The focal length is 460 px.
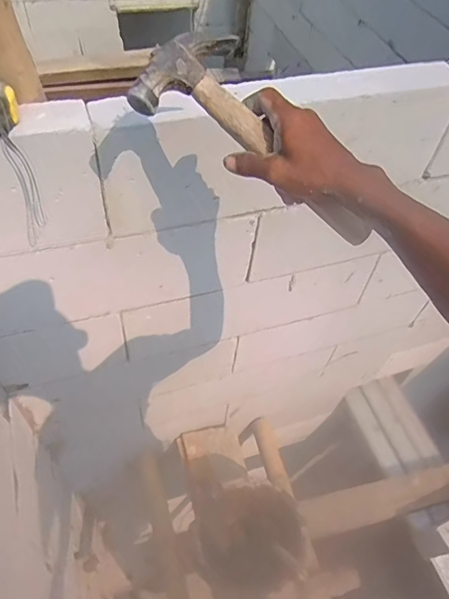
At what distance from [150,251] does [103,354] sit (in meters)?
0.317

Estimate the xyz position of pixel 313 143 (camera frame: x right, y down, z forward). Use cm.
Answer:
(8.7, -15.3, 45.1)

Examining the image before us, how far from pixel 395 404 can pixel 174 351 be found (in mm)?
1167

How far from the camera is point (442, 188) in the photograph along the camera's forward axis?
3.062 ft

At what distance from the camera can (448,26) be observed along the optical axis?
201.3cm

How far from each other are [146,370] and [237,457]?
0.515 meters

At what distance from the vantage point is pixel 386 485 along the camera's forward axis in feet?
5.465

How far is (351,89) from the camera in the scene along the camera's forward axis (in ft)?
2.334

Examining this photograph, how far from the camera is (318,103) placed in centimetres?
71.8

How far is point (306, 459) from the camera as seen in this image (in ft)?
7.854

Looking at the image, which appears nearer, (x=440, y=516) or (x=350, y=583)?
(x=350, y=583)

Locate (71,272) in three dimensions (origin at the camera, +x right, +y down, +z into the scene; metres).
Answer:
(-0.259, -0.047, 0.780)

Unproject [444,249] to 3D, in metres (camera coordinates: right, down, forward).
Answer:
(0.200, -0.045, 0.418)

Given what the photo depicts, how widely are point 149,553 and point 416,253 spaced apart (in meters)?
1.482

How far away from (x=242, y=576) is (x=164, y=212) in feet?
3.583

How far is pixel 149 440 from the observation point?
151.4 centimetres

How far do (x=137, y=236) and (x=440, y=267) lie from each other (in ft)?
1.607

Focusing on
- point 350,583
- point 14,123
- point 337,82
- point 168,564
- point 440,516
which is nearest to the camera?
point 14,123

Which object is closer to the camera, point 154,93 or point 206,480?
point 154,93

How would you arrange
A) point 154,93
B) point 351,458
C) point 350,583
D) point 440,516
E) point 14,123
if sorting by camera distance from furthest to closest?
point 351,458, point 440,516, point 350,583, point 14,123, point 154,93

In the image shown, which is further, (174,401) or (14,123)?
(174,401)

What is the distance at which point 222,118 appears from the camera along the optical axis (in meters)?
0.477

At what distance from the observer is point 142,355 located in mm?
1076
